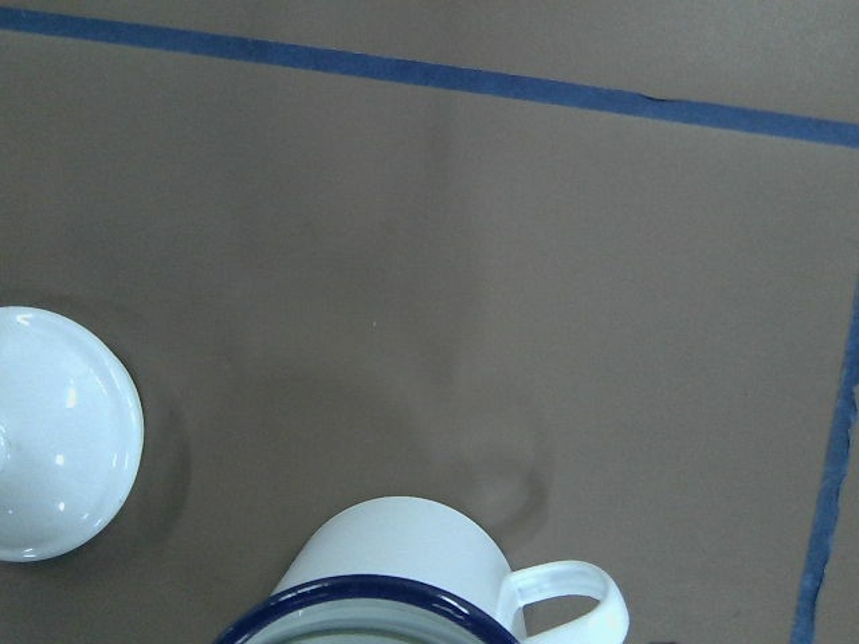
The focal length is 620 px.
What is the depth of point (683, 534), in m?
0.25
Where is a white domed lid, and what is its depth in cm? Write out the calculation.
Pixel: (70, 403)
Endpoints: (71, 321), (71, 549)
Span in pixels = 549 − 321 = 228 px
Real span ≈ 9.4 cm
Depth = focal length × real span / span in pixels = 620 × 9.4 / 228 = 25.6 cm
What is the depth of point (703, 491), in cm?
25.3
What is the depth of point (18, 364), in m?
0.26
